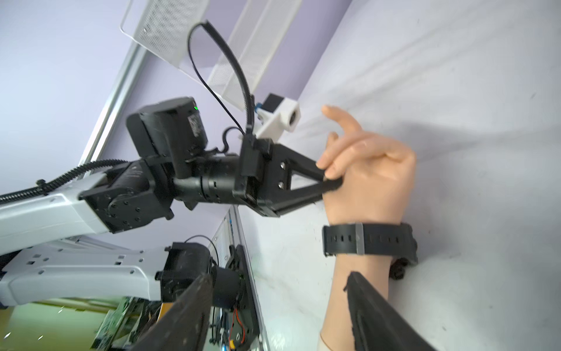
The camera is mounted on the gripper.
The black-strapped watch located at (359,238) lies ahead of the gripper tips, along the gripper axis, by 2.2 in.
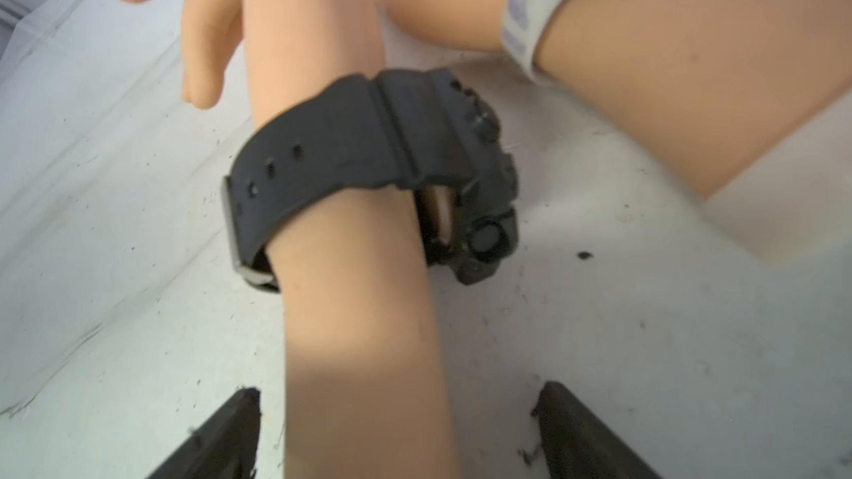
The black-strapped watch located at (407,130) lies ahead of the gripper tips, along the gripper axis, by 0.4 in.
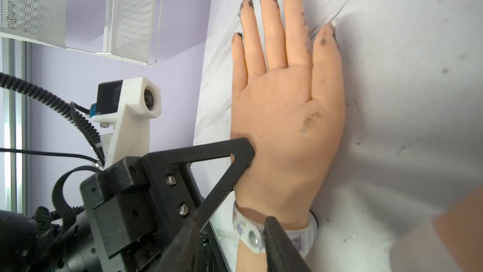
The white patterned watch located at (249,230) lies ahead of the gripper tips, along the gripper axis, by 0.6 in.
